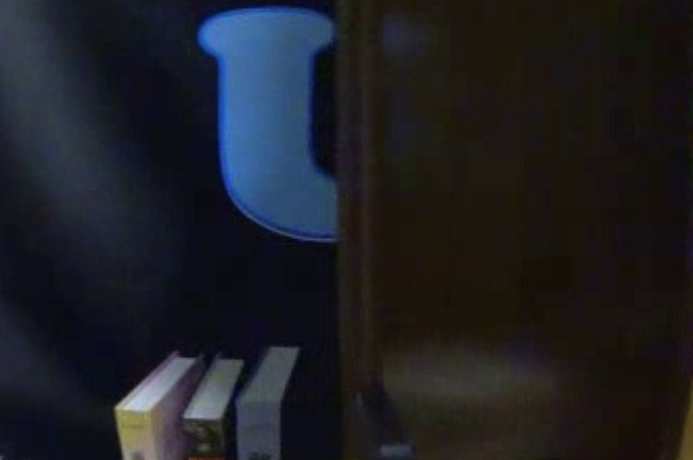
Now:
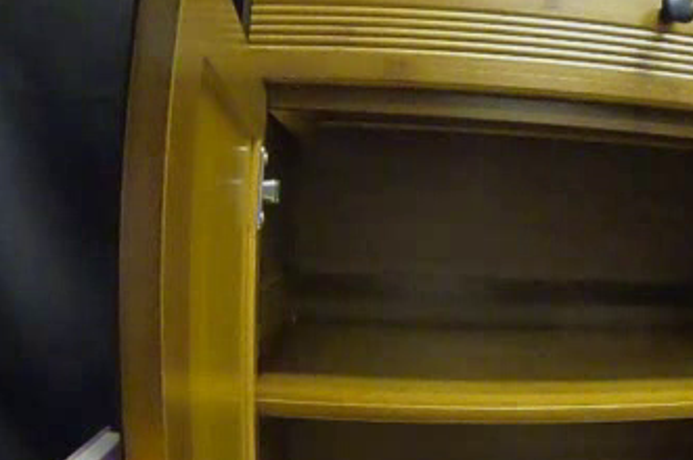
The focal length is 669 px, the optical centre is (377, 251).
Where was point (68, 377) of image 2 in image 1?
[129, 303]
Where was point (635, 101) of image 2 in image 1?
out of view
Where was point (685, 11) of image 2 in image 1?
out of view
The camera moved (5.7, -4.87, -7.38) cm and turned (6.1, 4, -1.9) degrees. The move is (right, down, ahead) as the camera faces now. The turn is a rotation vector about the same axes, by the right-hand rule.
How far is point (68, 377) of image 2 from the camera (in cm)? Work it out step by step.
Same point in image 1: (129, 303)
Lens distortion: too large to triangulate
Estimated depth ≈ 85.9 cm
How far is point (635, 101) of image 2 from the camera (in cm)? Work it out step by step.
Same point in image 1: out of view, so can't triangulate
Estimated depth ≈ 42.5 cm
